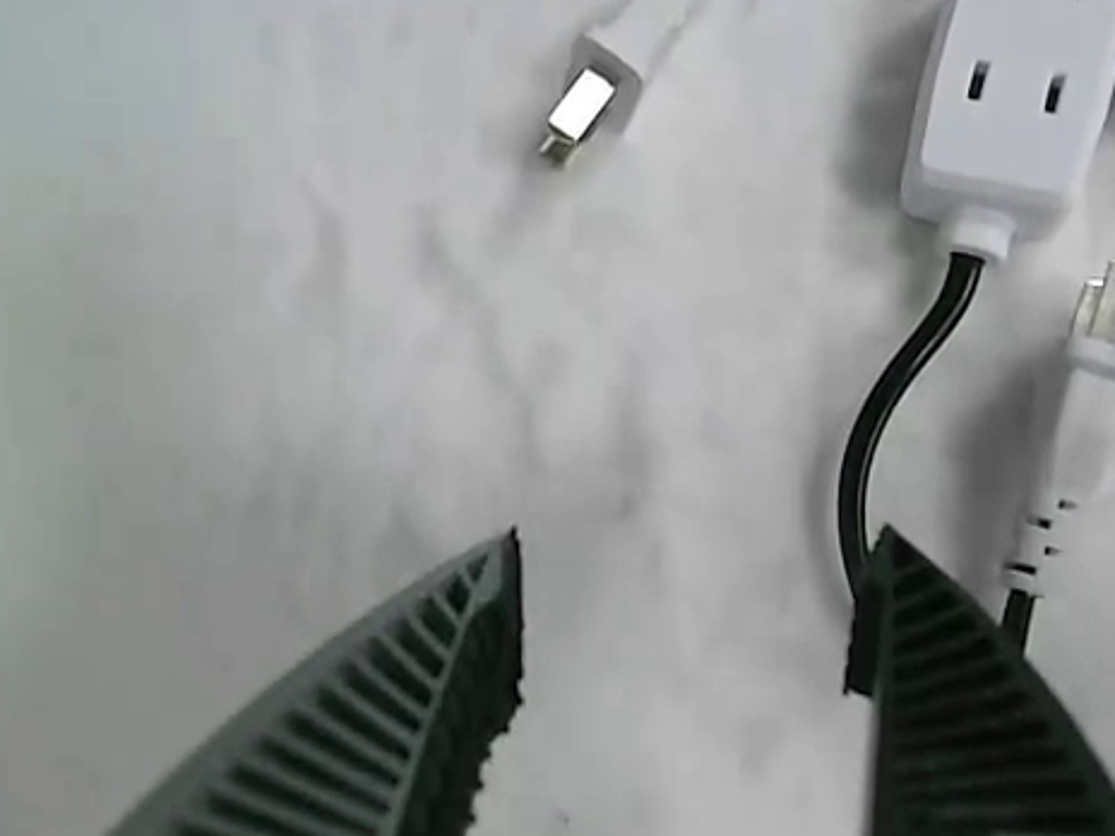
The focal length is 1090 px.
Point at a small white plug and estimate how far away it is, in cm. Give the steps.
Pixel: (618, 54)
Edges: (597, 26), (658, 64)
Apparent size = √((658 − 597)² + (64 − 26)²) = 72 px
Actual size ≈ 1.1 cm
Depth = focal length × actual size / apparent size = 1090 × 1.1 / 72 = 16.7 cm
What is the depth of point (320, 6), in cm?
19.2
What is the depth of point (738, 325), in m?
0.169
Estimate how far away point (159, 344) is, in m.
0.182
